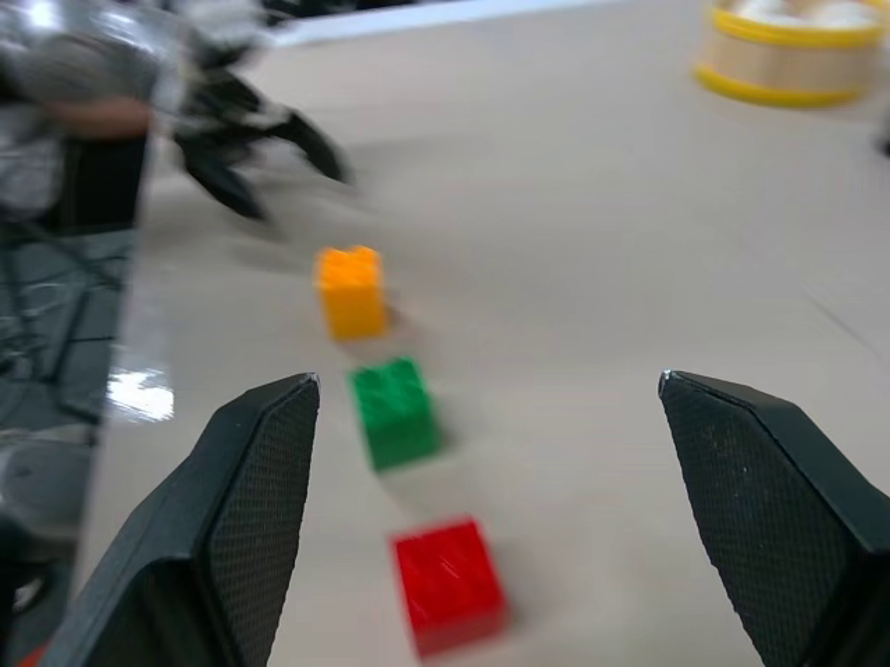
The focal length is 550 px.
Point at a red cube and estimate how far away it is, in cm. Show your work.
Position in the image: (455, 603)
Opposite edges: (403, 598), (495, 574)
Size in pixels = √((495 − 403)² + (598 − 574)²) = 95 px
Physical size ≈ 3.1 cm
Distance = focal length × physical size / size in pixels = 550 × 3.1 / 95 = 17.9 cm
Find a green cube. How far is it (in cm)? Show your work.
Position in the image: (394, 402)
Opposite edges: (384, 364), (408, 461)
Size in pixels = √((408 − 384)² + (461 − 364)²) = 100 px
Physical size ≈ 4.4 cm
Distance = focal length × physical size / size in pixels = 550 × 4.4 / 100 = 24.2 cm
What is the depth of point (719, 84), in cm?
53.1
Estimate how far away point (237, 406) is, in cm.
7.9
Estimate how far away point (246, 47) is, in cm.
34.6
